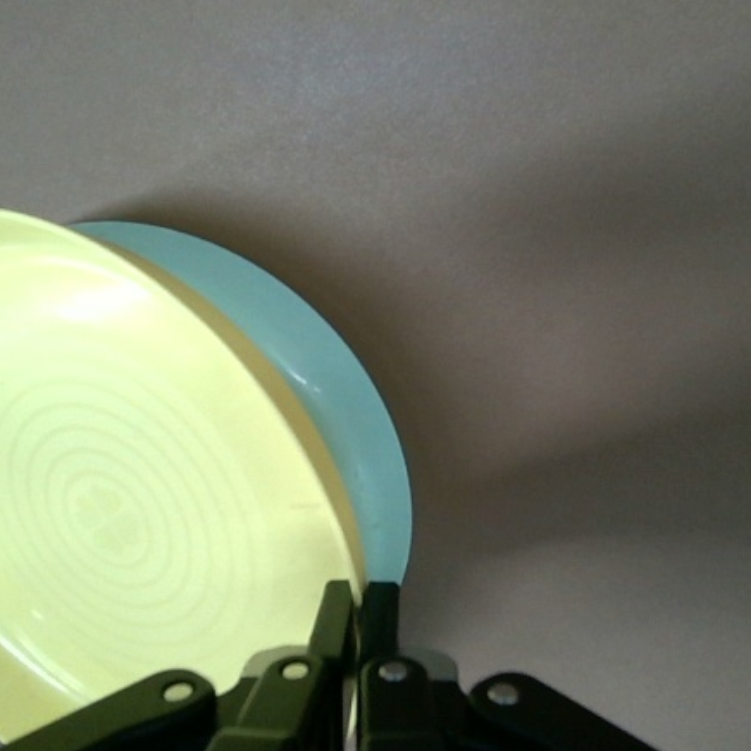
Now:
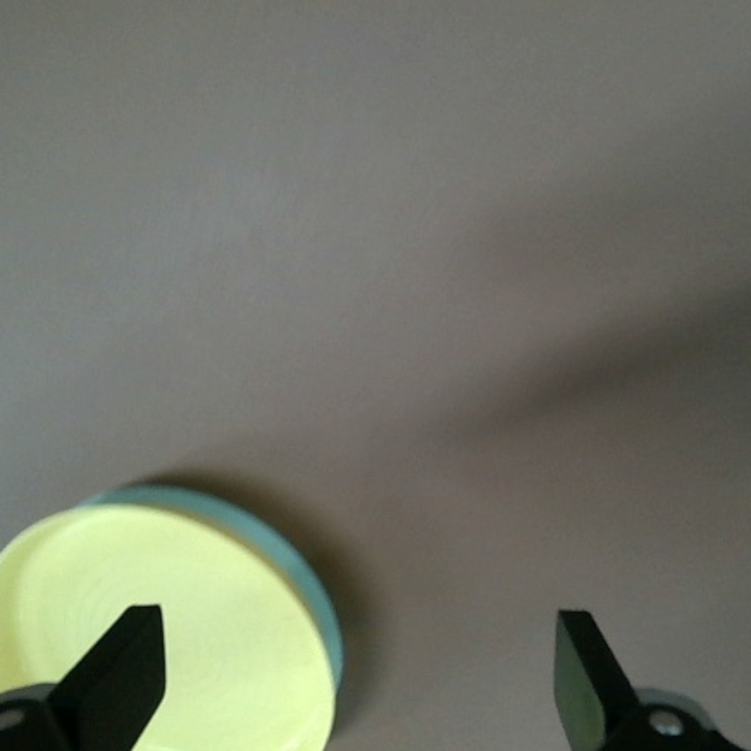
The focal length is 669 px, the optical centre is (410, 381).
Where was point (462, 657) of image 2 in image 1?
[600, 556]
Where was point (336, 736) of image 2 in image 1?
hidden
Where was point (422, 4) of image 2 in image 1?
out of view
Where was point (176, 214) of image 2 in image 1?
out of view
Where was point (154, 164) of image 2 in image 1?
out of view
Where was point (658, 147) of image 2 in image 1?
out of view
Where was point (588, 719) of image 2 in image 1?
on the gripper
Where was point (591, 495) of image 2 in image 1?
out of view
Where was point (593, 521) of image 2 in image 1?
out of view
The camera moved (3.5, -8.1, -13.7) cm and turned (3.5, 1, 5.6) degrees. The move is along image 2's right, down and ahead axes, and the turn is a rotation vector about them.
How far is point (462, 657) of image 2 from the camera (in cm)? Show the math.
Match in image 1: (600, 556)
Lens distortion: small
Corrected for the turn = (600, 556) rotated by (-3.5, -1, -5.6) degrees = (609, 580)
Shift in x = 609 - 462 = 147 px
Pixels from centre = 609 - 410 = 199 px
Depth = (focal length · move right - pixels from centre · move ahead) / shift = (669 · 3.5 - 199 · (-13.7)) / 147 = (2341.5 - (-2726.3)) / 147 = 5067.8 / 147 = 34.5 cm
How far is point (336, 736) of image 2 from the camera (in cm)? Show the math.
Match in image 1: hidden, so can't triangulate
Estimated depth ≈ 37.2 cm
